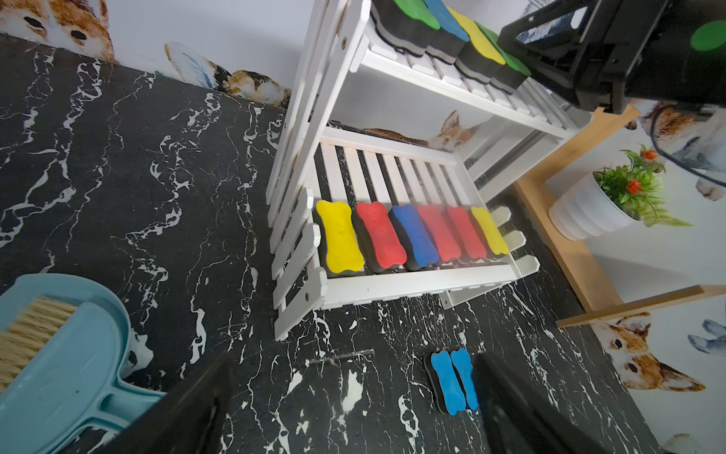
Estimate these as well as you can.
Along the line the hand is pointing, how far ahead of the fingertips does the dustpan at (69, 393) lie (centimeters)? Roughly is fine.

6 cm.

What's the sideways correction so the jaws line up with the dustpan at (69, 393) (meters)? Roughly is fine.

0.23 m to the left.

